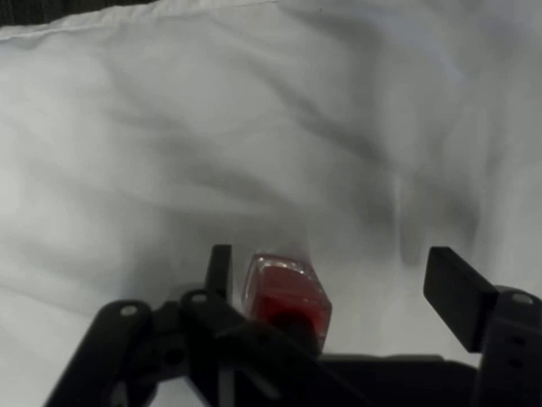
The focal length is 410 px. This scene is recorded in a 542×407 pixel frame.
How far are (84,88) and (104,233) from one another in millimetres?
58

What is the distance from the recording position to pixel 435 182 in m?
0.176

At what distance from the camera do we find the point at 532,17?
0.547 feet

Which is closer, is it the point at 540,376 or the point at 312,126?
the point at 540,376

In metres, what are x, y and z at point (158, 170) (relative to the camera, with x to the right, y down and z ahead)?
(-0.045, -0.013, 0.165)

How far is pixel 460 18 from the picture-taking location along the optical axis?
164mm

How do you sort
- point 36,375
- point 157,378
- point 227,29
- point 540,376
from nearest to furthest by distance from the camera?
point 540,376 → point 157,378 → point 227,29 → point 36,375

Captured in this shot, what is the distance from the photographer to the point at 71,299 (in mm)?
172

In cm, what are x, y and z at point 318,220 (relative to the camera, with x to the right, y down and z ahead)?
(2.0, 0.7, 17.5)

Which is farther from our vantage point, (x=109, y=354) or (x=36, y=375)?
(x=36, y=375)

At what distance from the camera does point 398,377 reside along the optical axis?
3.58 inches

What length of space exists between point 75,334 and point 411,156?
161mm

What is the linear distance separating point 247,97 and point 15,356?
0.149 m

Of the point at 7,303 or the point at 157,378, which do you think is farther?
the point at 7,303

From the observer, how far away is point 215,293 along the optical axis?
12.2cm

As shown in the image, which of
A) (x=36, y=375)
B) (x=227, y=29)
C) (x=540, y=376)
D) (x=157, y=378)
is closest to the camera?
(x=540, y=376)

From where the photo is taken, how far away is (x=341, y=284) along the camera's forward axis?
0.597 feet

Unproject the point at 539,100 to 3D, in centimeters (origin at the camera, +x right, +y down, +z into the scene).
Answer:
(10.9, -4.2, 17.3)

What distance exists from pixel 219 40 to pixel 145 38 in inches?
1.10

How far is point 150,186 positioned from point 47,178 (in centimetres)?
4.1

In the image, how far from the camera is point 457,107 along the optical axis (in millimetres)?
171

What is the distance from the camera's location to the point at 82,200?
0.165m

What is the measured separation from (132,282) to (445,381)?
12.7cm
